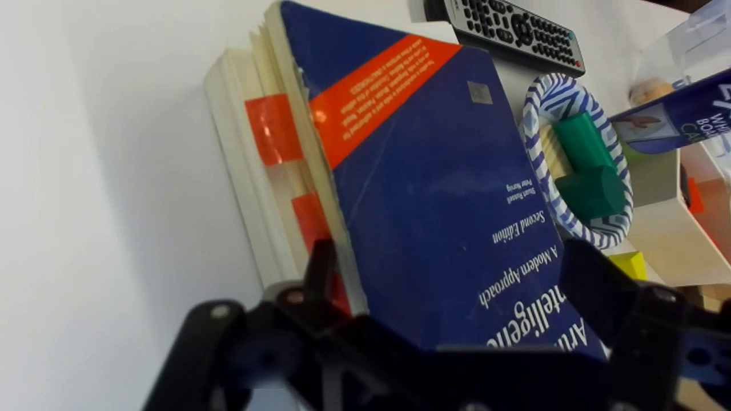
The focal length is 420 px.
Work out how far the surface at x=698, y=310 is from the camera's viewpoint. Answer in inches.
5 in
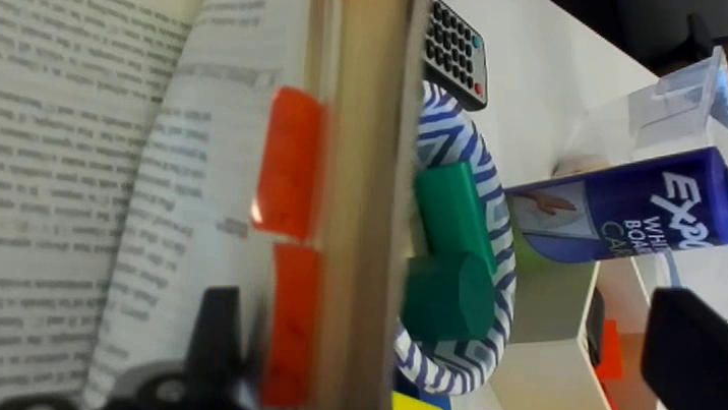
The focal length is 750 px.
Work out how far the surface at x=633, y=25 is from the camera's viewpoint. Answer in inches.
72 in
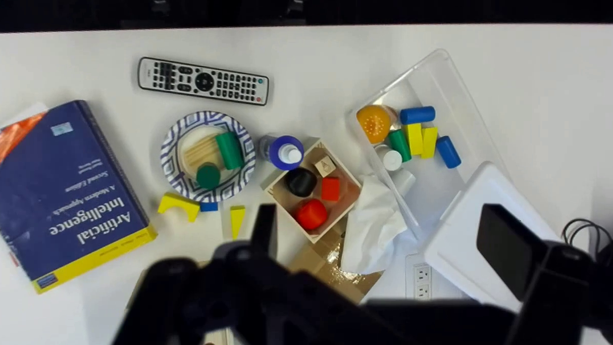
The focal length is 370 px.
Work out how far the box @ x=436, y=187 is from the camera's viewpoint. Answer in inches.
31 in
